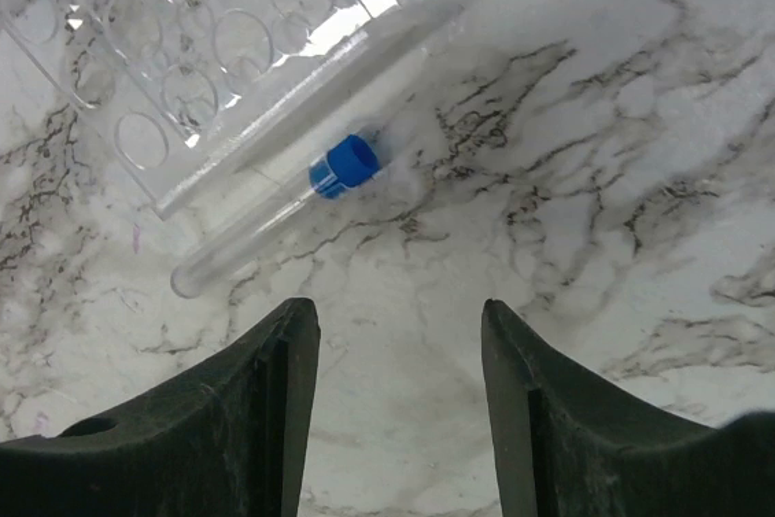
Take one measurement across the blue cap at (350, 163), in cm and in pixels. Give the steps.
Real size: about 2.0 cm
Endpoints: (315, 190), (371, 148)
Size in the image = sqrt((371 - 315)^2 + (190 - 148)^2) = 70 px
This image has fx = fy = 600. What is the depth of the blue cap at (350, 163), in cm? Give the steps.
Depth = focal length * real size / size in the image = 600 * 2.0 / 70 = 17.1 cm
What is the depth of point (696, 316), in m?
0.17
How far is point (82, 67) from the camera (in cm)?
17.7
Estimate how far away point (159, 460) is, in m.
0.06
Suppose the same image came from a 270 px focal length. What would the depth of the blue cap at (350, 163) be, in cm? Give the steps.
Depth = focal length * real size / size in the image = 270 * 2.0 / 70 = 7.7 cm
